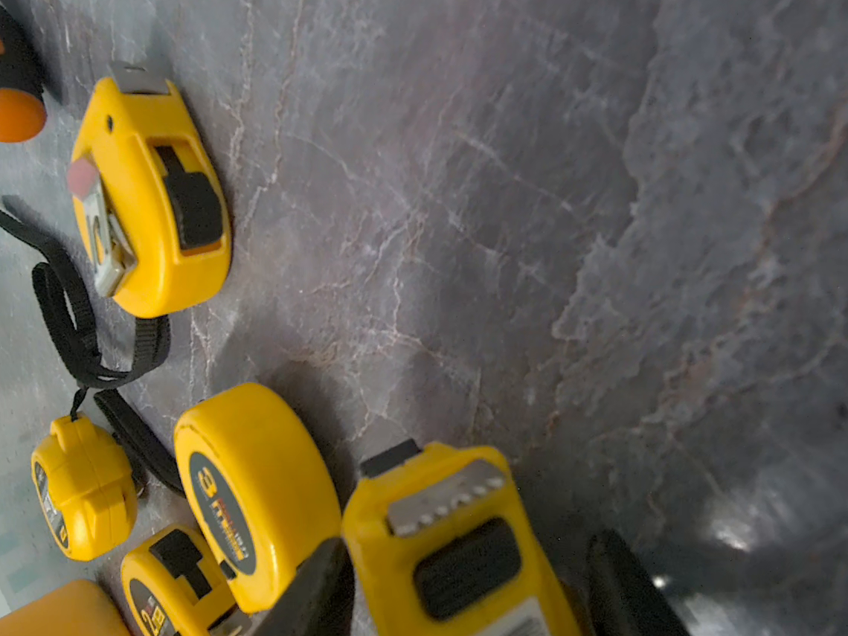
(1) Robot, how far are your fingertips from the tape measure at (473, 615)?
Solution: 2.5 centimetres
